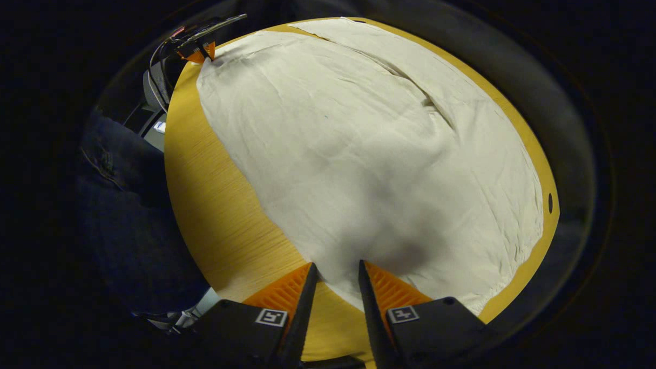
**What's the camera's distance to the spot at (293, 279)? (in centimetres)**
It's 10.6 centimetres away.

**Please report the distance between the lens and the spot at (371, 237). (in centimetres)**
I'd estimate 13.5 centimetres.

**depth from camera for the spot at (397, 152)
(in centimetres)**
About 14.9 centimetres.

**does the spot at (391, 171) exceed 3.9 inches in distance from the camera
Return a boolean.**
True

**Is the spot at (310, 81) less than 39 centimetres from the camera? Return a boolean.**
True

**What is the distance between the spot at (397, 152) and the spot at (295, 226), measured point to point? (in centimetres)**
Around 11.8 centimetres, point to point.

